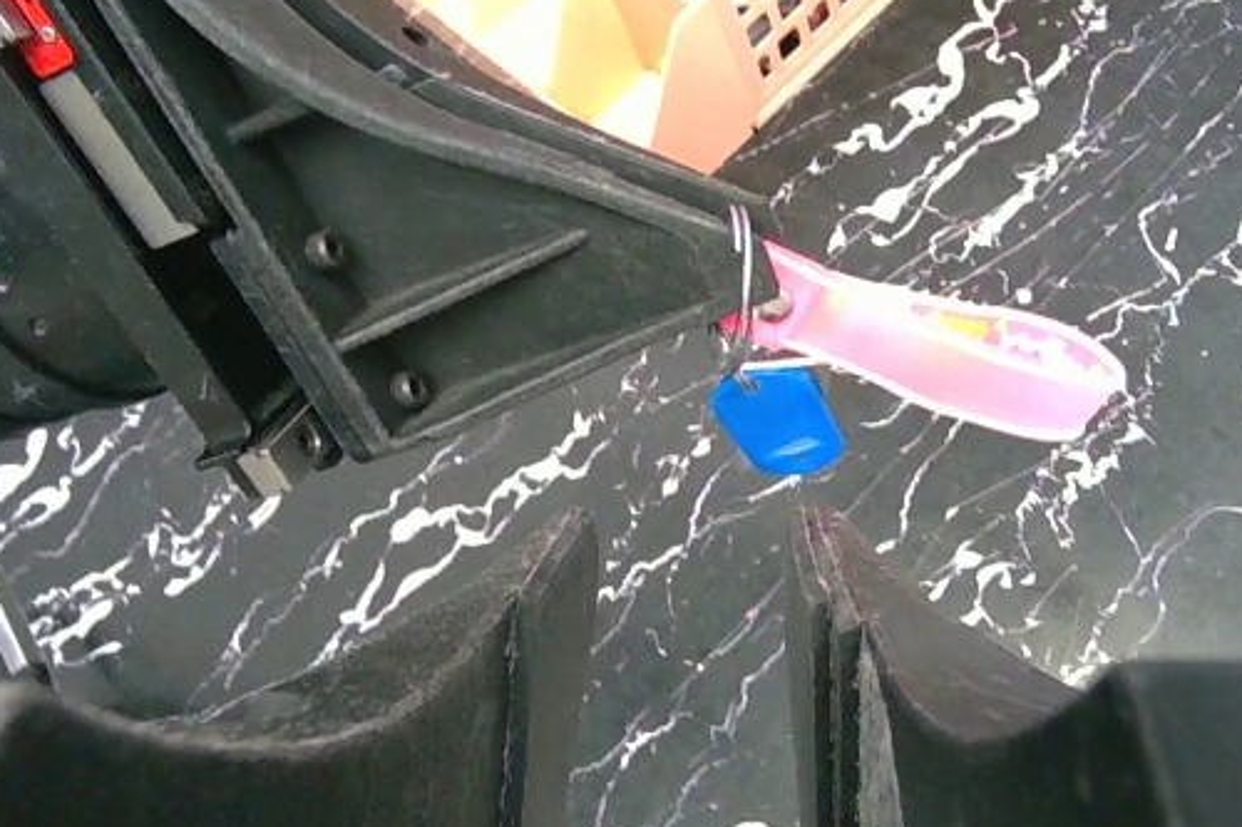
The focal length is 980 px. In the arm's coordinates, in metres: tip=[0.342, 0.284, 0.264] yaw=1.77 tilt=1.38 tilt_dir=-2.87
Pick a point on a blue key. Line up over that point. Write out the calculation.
Blue key: pixel (776, 415)
Where the gripper would land: (911, 756)
Offset right in the image ≈ 0.004 m
Offset up in the image ≈ 0.036 m
Image right, in the arm's axes = (cos(yaw), sin(yaw)) = (cos(1.77), sin(1.77)) = (-0.198, 0.980)
Image up, in the arm's axes = (-sin(yaw), cos(yaw)) = (-0.980, -0.198)
Move = offset right × image right + offset up × image up = 0.004 × (-0.198, 0.980) + 0.036 × (-0.980, -0.198) = (-0.036, -0.003) m
Goal = tip + move = (0.342, 0.284) + (-0.036, -0.003) = (0.306, 0.281) m
Distance to move = √((-0.036)² + (-0.003)²) = 0.036 m
Lined up to begin with (within 0.02 m)? 0.036 ≥ 0.02, so no
